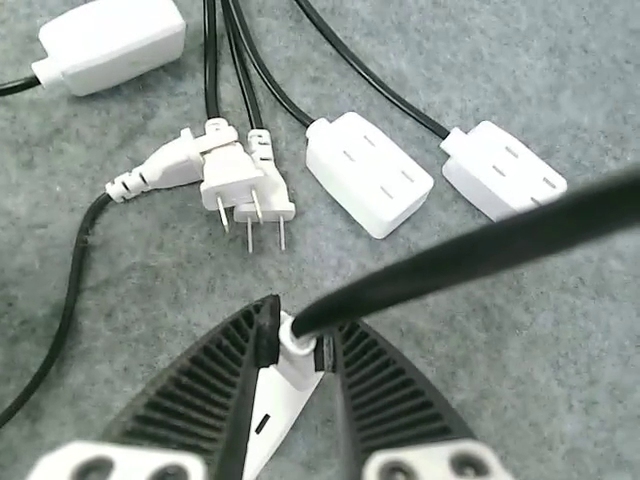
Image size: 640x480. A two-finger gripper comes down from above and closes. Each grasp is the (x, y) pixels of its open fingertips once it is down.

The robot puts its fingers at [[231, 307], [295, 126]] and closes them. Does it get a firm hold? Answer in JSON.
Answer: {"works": false, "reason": "slips"}

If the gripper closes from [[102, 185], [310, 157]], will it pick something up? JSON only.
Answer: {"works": false, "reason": "slips"}

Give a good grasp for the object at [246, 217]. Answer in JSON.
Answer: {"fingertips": [[177, 121], [260, 256]]}

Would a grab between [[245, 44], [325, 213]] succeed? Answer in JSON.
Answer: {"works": false, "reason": "slips"}

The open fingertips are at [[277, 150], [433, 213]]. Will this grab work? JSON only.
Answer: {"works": true}

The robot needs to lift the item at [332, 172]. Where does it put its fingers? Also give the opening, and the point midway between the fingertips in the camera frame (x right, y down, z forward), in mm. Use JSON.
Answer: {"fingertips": [[313, 211], [396, 141]], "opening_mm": 53, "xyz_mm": [12, -29, 196]}

